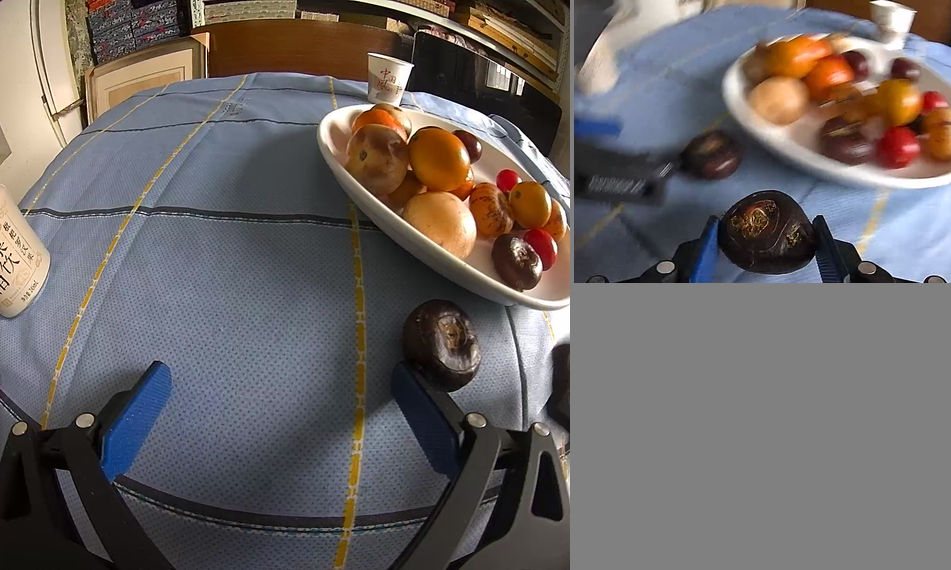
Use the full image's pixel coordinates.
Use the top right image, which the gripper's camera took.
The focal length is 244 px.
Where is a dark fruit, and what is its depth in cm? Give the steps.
Position in the image: (766, 238)
Edges: (730, 261), (804, 212)
Apparent span = sqrt((804 - 730)**2 + (261 - 212)**2) = 89 px
Actual span ~ 4.2 cm
Depth = focal length * actual span / apparent span = 244 * 4.2 / 89 = 11.5 cm
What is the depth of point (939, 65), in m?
0.345
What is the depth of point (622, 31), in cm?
101.6
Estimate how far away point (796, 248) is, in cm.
10.4
